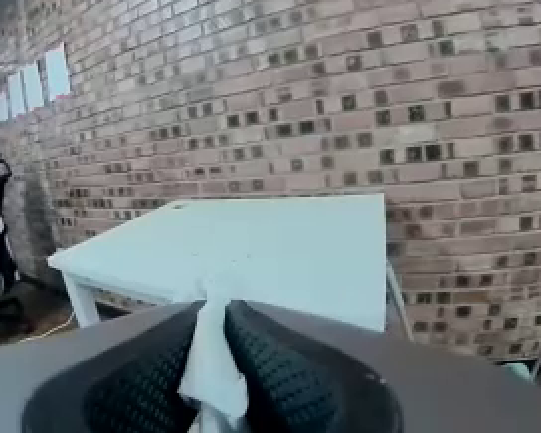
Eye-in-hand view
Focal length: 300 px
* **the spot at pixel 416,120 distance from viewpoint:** 0.828 m
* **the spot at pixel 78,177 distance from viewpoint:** 1.412 m
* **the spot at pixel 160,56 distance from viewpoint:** 1.022 m
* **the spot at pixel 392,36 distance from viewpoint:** 0.765 m
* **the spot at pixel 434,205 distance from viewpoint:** 0.893 m
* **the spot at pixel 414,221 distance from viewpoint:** 0.929 m
